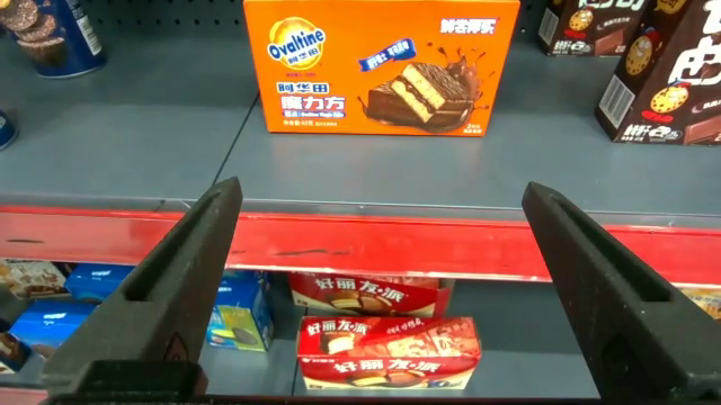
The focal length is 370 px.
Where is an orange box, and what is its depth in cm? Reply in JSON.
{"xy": [383, 68], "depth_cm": 27.3}
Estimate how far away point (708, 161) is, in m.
0.278
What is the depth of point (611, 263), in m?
0.088
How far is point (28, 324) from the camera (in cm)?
49.4
